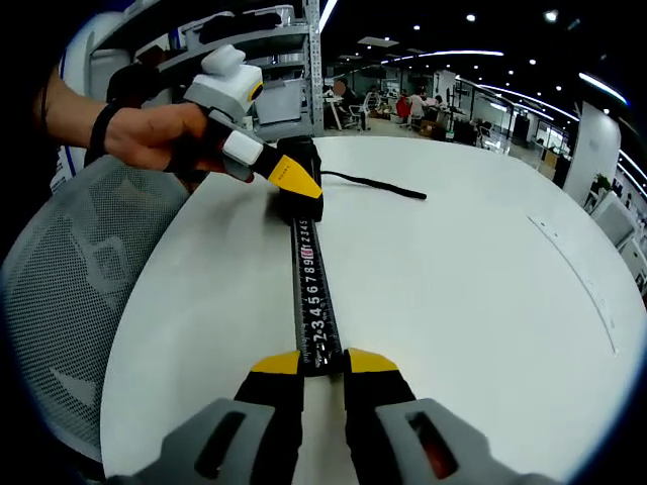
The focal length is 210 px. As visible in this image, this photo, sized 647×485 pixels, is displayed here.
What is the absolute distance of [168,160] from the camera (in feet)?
0.518

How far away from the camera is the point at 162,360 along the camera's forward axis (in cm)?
11.4

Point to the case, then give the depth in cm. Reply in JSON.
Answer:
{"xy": [310, 208], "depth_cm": 22.1}

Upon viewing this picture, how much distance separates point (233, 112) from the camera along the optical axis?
177 millimetres

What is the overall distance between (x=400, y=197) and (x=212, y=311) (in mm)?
263

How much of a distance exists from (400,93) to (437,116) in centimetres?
162.0

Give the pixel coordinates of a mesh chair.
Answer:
(71,304)

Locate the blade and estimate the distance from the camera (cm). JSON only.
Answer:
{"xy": [308, 286], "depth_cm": 15.3}

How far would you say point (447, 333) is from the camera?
13.2 cm

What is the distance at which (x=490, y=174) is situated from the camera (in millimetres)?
388

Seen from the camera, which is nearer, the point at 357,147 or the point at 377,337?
the point at 377,337

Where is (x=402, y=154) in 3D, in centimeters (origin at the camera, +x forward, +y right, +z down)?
(43.2, 17.1, -21.7)

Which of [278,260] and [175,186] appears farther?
[175,186]

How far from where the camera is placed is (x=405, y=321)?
0.144 meters

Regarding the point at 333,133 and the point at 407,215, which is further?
the point at 333,133

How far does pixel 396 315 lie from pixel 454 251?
106mm

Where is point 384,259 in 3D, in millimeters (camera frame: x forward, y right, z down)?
(192, 52, 9)

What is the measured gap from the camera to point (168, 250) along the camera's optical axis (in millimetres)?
212

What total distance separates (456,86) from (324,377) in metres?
6.274

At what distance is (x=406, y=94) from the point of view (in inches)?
171.82
